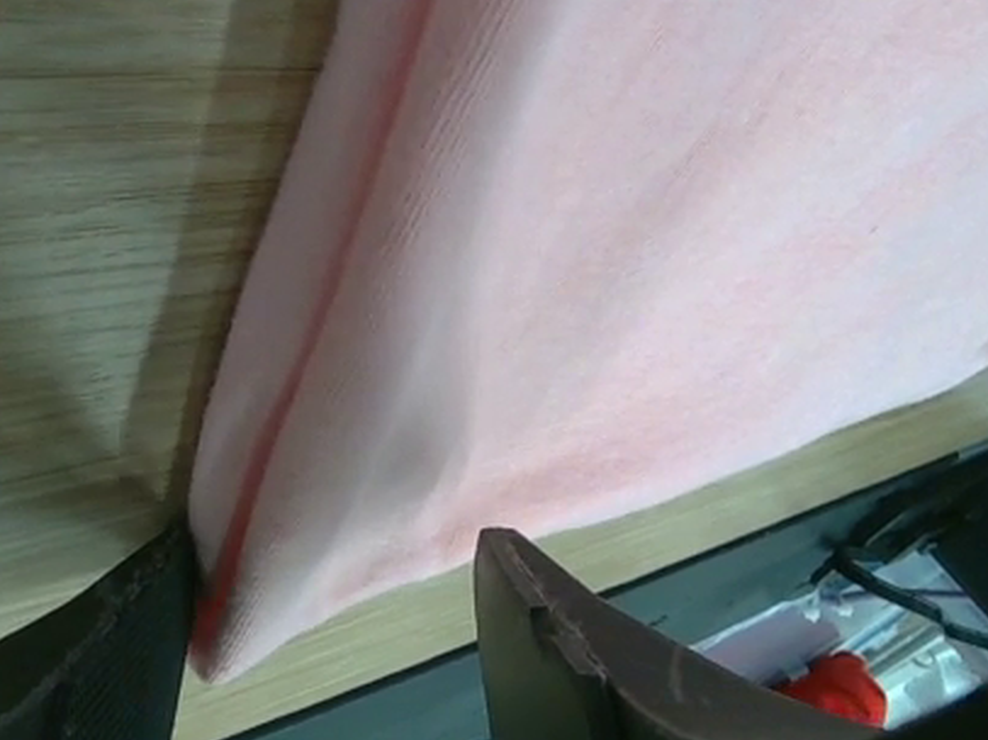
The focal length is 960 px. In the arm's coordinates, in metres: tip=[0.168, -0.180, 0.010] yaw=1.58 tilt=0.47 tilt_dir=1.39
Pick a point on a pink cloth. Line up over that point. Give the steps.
Pink cloth: at (711, 137)
Going straight down, the gripper lands at: (333, 533)
Offset right in the image ~ 0.050 m
Offset up in the image ~ 0.059 m
Image right, in the arm's axes = (cos(yaw), sin(yaw)) = (cos(1.58), sin(1.58)) = (-0.009, 1.000)
Image up, in the arm's axes = (-sin(yaw), cos(yaw)) = (-1.000, -0.009)
Move = offset right * image right + offset up * image up = 0.050 * (-0.009, 1.000) + 0.059 * (-1.000, -0.009) = (-0.059, 0.049) m
New position = tip + move = (0.168, -0.180) + (-0.059, 0.049) = (0.109, -0.131) m
Distance to move = sqrt((-0.059)**2 + 0.049**2) = 0.077 m
Already lined up (within 0.02 m)? 0.077 >= 0.02, so no
